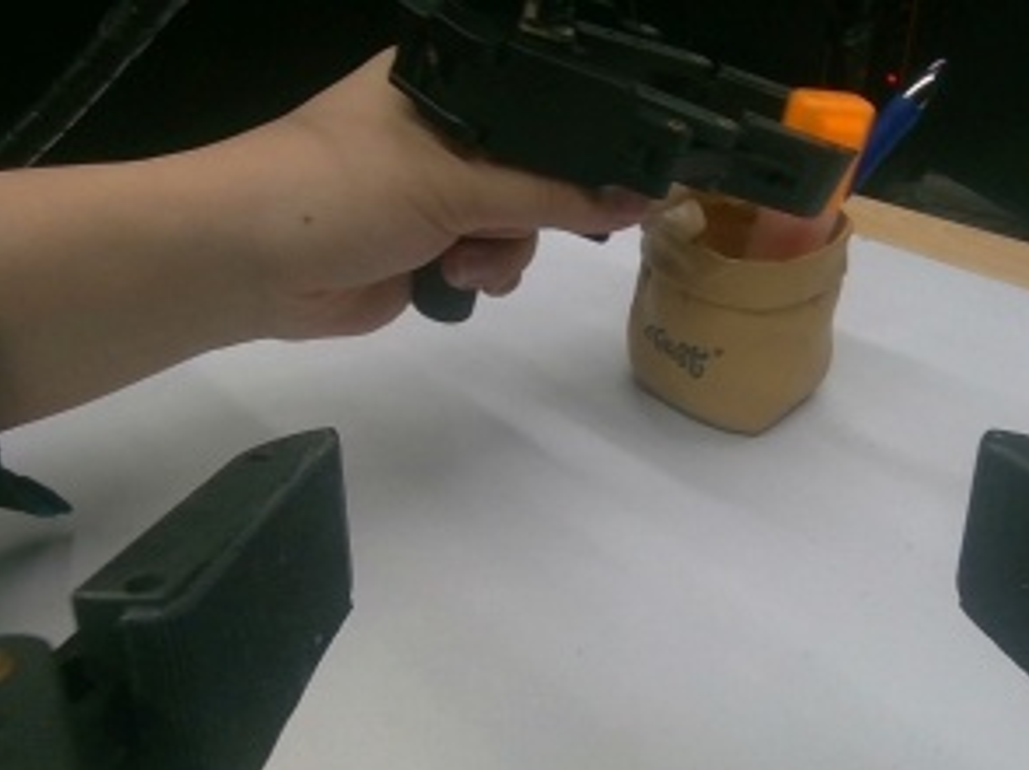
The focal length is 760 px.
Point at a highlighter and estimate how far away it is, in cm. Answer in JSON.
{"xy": [831, 113], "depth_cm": 24.0}
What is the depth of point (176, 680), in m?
0.061
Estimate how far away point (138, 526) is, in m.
0.278
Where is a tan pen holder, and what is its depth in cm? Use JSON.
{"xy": [733, 316], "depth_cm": 27.2}
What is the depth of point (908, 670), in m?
0.220
